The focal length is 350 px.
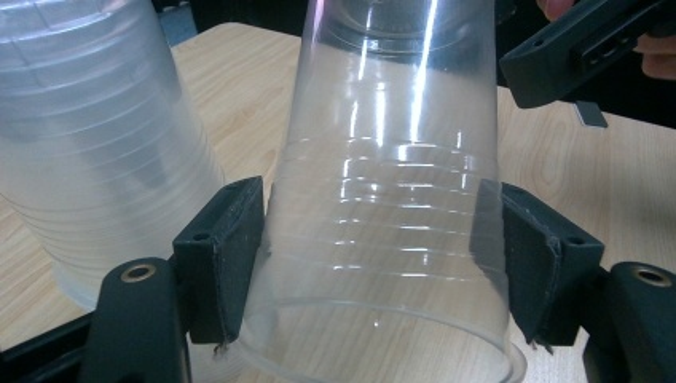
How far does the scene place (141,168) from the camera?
0.305 feet

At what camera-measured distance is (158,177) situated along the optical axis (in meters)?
0.098

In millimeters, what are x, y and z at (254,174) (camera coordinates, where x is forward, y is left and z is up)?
(293, 71, 15)

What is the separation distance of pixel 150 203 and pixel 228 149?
0.226 m

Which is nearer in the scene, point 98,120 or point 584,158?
point 98,120

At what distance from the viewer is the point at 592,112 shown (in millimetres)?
360

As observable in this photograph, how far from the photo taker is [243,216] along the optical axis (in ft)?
0.276

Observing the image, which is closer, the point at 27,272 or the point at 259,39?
the point at 27,272

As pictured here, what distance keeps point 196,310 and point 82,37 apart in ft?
0.204

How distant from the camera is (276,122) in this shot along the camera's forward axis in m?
0.346

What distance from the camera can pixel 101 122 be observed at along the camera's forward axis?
8.1cm

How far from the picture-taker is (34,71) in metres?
0.070

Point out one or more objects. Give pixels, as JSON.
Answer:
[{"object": "cup", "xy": [399, 200]}]

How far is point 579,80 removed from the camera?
11.8 cm

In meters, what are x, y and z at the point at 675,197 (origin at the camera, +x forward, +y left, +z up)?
(0.277, -0.271, -0.004)

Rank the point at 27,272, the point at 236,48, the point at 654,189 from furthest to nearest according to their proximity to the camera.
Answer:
the point at 236,48
the point at 654,189
the point at 27,272

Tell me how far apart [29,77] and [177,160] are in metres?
0.037

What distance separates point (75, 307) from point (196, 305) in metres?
0.195
